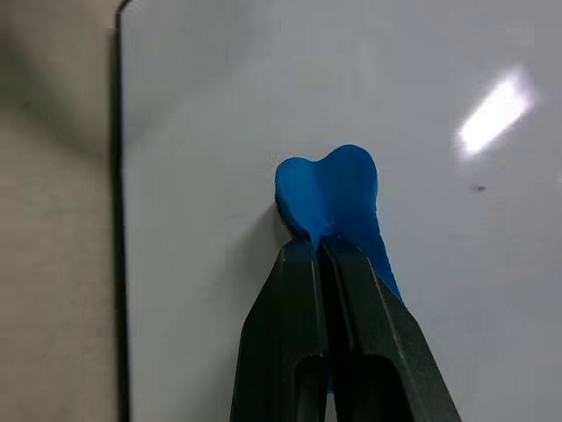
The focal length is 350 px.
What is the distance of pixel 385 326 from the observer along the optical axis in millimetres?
62

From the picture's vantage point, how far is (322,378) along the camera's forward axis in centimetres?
6.2

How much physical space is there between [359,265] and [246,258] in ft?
0.185

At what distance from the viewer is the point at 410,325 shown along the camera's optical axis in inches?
2.54

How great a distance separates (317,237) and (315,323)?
3.7 cm

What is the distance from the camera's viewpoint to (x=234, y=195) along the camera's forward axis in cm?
13.2

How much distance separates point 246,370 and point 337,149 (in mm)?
79

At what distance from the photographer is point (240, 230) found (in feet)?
0.415

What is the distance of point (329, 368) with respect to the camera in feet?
0.210

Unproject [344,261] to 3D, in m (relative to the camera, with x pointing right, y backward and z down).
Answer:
(0.015, -0.074, 0.011)

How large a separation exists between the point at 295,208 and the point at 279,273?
0.035 meters

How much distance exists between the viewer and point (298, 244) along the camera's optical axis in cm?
8.7

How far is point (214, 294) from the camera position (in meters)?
0.120

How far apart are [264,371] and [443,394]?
3.0 cm

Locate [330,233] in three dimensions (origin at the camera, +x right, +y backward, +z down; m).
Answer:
(0.016, -0.104, 0.007)

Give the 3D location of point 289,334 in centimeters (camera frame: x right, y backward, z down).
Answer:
(0.2, -6.1, 2.2)

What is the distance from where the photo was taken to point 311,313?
0.065m
